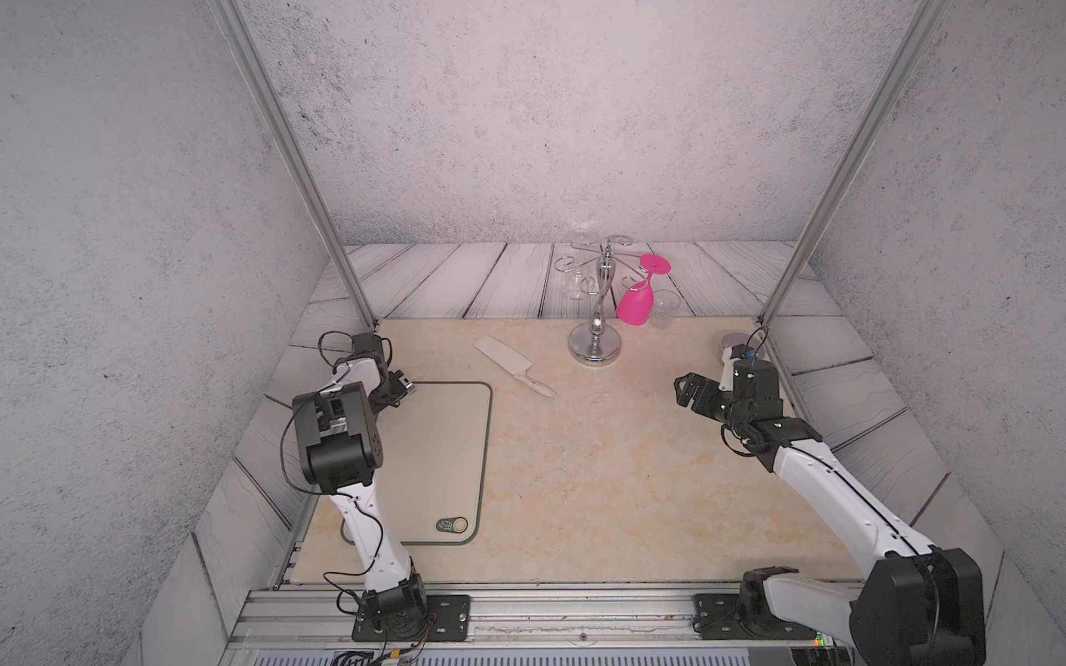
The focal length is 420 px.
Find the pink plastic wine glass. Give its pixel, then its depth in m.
(634, 307), 1.051 m
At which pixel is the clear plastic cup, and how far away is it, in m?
(665, 302), 1.221 m
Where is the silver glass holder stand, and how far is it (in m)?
(596, 344), 1.165 m
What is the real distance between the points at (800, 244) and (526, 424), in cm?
82.9
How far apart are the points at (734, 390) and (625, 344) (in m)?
0.518
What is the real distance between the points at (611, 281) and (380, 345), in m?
0.539
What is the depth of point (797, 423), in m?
0.607
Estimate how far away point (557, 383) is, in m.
1.097
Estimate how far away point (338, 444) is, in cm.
57.0
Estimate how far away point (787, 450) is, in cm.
56.2
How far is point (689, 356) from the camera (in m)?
1.154
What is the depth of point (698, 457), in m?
0.963
